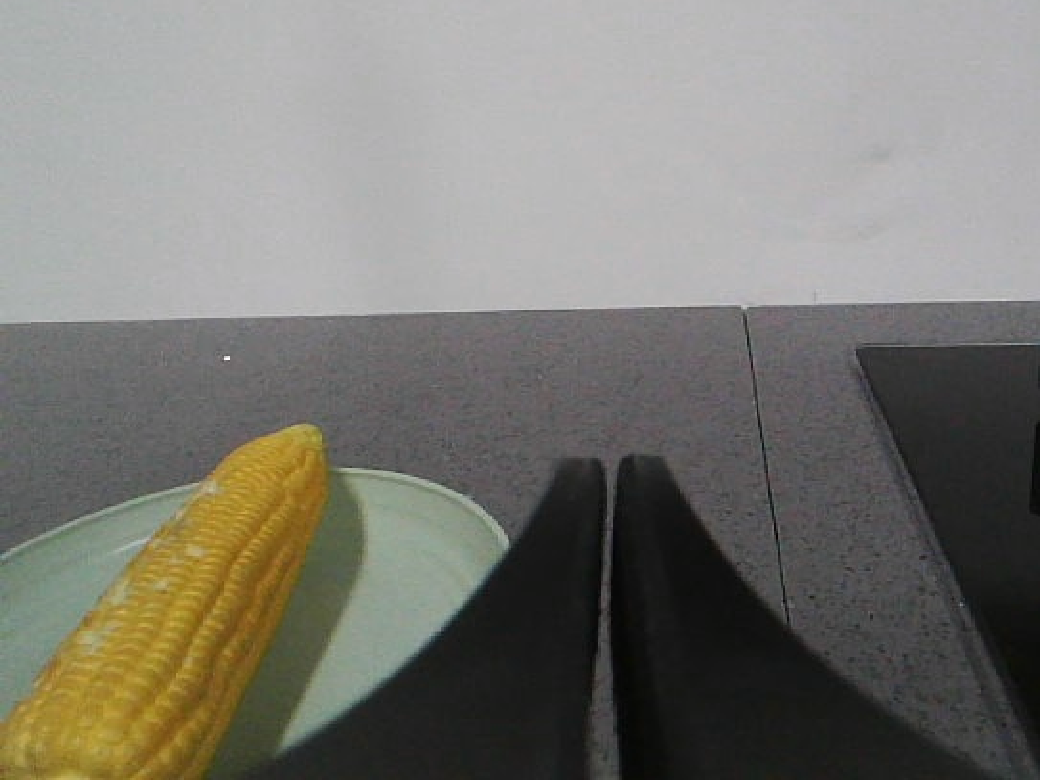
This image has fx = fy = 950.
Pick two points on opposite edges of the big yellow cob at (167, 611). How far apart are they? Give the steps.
Real size ~ 4.7 cm
Edges: (121, 575), (252, 676)
Size in pixels = sqrt((252 - 121)**2 + (676 - 575)**2) = 165 px
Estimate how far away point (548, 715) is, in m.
0.065
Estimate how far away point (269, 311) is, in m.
0.688
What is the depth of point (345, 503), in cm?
38.0
